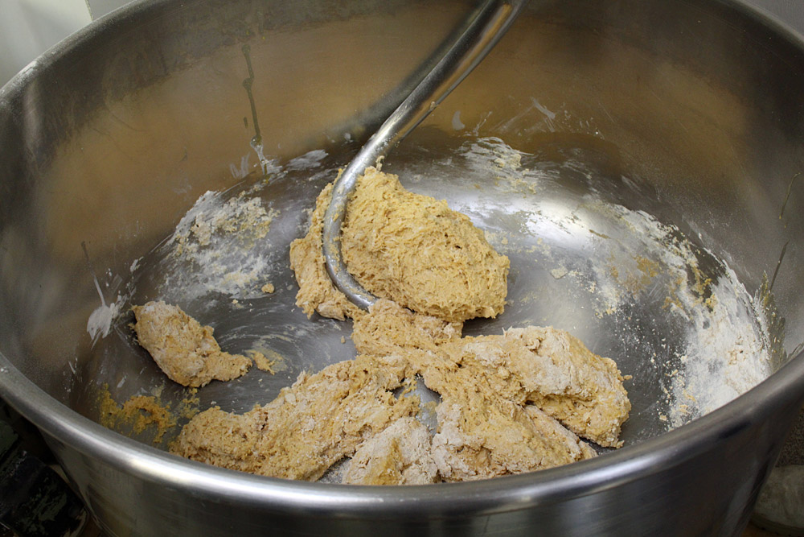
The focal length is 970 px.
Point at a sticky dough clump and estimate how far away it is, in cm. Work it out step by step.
Position in the image: (403, 256)
Edges: (293, 241), (507, 274)
Size in the image = √((507 - 293)² + (274 - 241)²) = 217 px
True size ≈ 22.6 cm
Distance from the camera = focal length · true size / size in the image = 970 · 22.6 / 217 = 101.0 cm
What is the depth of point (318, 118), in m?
1.111
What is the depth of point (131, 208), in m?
0.989
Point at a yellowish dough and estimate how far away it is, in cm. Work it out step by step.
Position in the image: (409, 349)
Edges: (181, 432), (615, 365)
Size in the image = √((615 - 181)² + (432 - 365)²) = 439 px
True size ≈ 41.6 cm
Distance from the camera = focal length · true size / size in the image = 970 · 41.6 / 439 = 91.9 cm
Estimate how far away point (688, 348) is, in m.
0.976
